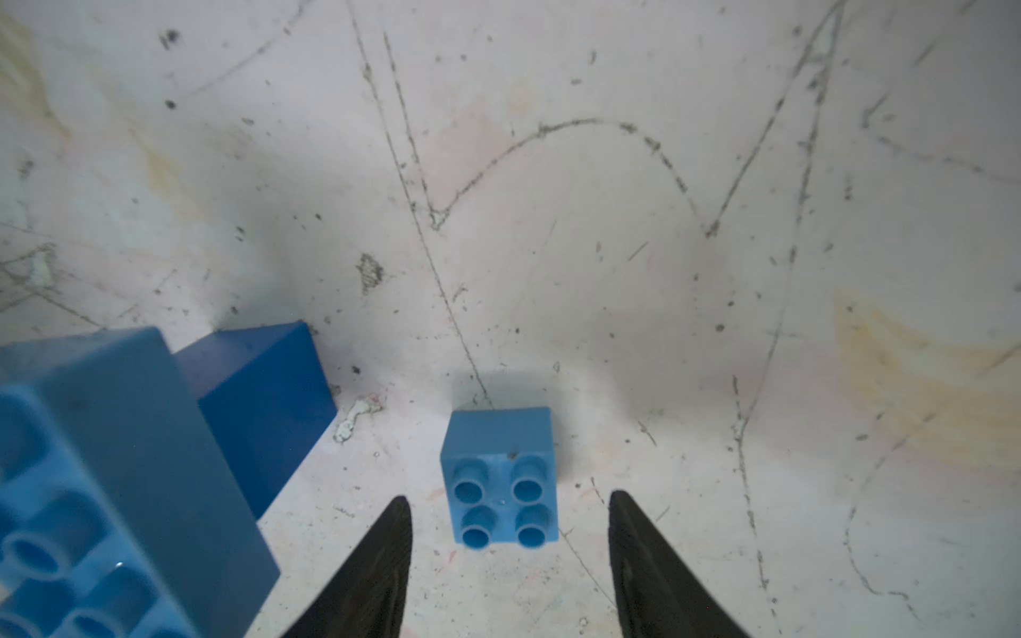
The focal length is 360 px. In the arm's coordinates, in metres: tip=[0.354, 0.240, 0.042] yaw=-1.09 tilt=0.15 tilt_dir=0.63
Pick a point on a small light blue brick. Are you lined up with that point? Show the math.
Small light blue brick: at (498, 461)
Going straight down, the gripper lands at: (508, 498)
Offset right in the picture: about -0.003 m
Offset up in the picture: about 0.011 m
Picture right, in the arm's axes = (cos(yaw), sin(yaw)) = (cos(-1.09), sin(-1.09)) = (0.462, -0.887)
Picture up, in the arm's axes = (-sin(yaw), cos(yaw)) = (0.887, 0.462)
Move = offset right * picture right + offset up * picture up = -0.003 * (0.462, -0.887) + 0.011 * (0.887, 0.462) = (0.008, 0.008) m
Goal = tip + move = (0.354, 0.240) + (0.008, 0.008) = (0.362, 0.248) m
Length of the move = sqrt(0.008^2 + 0.008^2) = 0.011 m
Lined up (within 0.02 m)? 0.011 < 0.02, so yes
